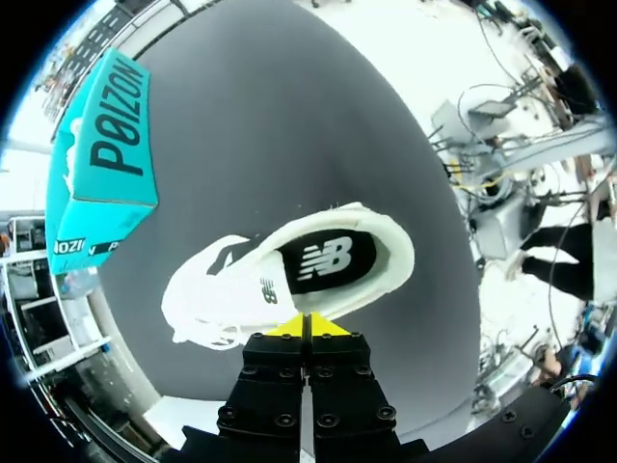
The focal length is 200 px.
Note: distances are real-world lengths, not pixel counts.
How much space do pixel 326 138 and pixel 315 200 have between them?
0.08 meters

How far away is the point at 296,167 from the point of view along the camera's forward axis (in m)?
0.23

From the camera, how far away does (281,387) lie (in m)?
0.06

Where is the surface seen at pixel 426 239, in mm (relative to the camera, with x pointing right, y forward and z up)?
(142, 219, -3)

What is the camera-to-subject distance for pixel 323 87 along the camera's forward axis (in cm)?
22.2

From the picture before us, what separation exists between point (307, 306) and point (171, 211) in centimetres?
23.7

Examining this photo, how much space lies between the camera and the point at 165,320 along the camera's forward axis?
260 millimetres

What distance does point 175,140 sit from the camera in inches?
9.60

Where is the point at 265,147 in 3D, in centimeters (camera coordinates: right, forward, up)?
(-5.5, 23.2, 11.2)

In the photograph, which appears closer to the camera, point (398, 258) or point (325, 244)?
point (398, 258)

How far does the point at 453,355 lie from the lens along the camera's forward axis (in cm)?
21.9

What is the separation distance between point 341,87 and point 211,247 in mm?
277

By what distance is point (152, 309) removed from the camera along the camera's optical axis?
262 mm

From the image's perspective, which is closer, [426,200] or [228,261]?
[228,261]

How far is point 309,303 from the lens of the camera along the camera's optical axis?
178mm

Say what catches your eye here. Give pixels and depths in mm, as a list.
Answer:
- dark insole (323, 263): 187 mm

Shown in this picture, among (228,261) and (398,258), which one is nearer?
(398,258)

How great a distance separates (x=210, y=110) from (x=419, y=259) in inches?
14.11
